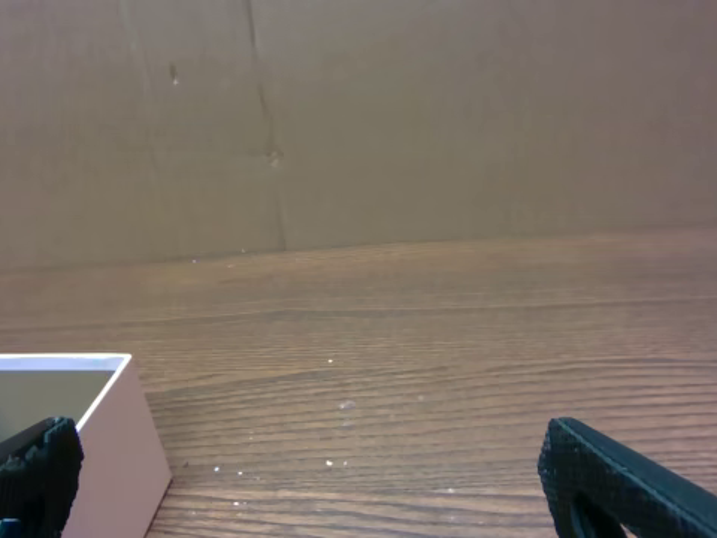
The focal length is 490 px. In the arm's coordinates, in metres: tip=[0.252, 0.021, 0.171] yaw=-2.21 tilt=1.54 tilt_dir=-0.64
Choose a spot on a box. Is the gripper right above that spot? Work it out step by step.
Box: at (17, 389)
Spot straight below the gripper: below the image
Gap right in the image ≈ -0.197 m
Gap up in the image ≈ 0.169 m
Image right, in the arm's axes = (cos(yaw), sin(yaw)) = (cos(-2.21), sin(-2.21)) = (-0.597, -0.803)
Image up, in the arm's axes = (-sin(yaw), cos(yaw)) = (0.803, -0.597)
Move = gap right × image right + gap up × image up = -0.197 × (-0.597, -0.803) + 0.169 × (0.803, -0.597) = (0.253, 0.057) m
Goal = tip + move = (0.252, 0.021) + (0.253, 0.057) = (0.505, 0.078) m
Distance to move = √(0.253² + 0.057²) = 0.259 m
Lined up (within 0.02 m)? 0.259 ≥ 0.02, so no
